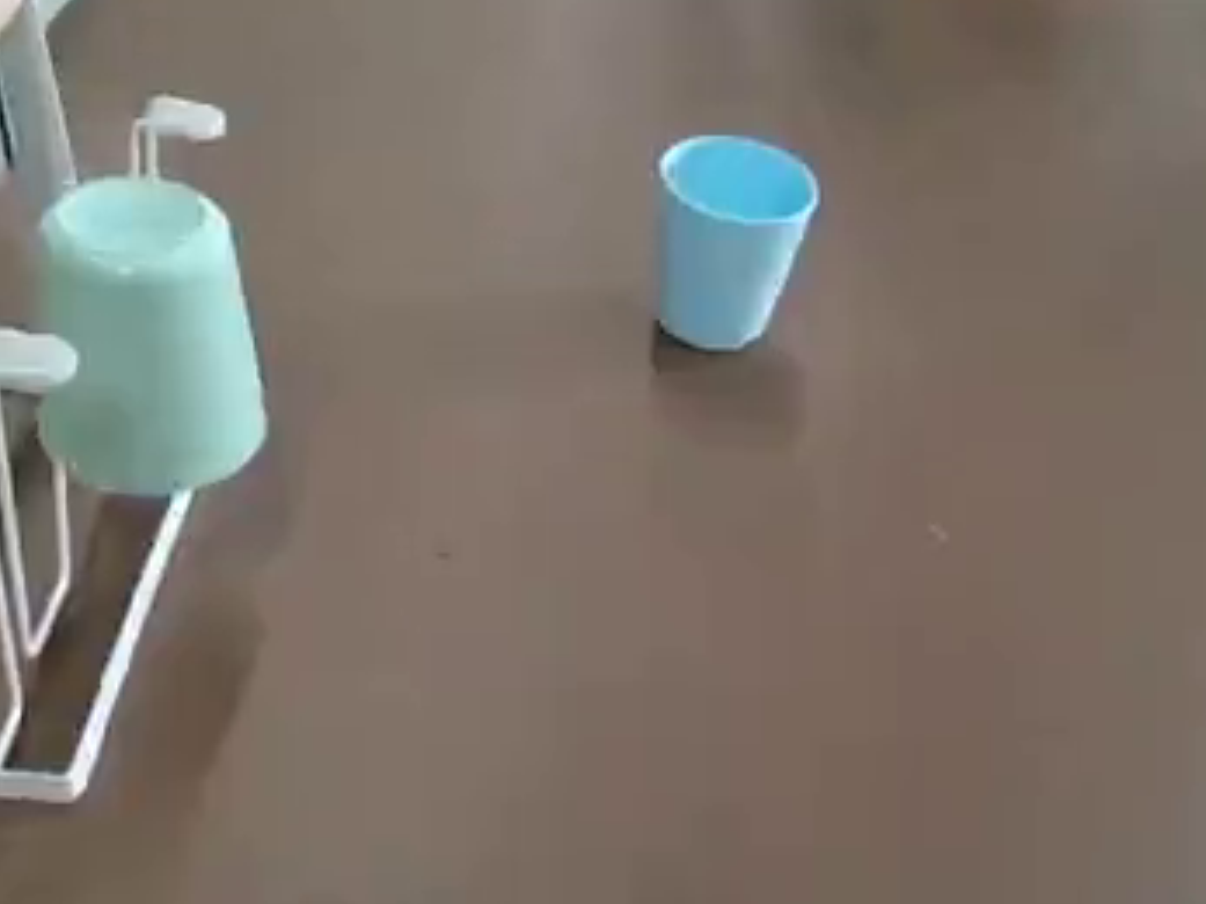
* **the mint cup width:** 58 mm
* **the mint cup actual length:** 102 mm
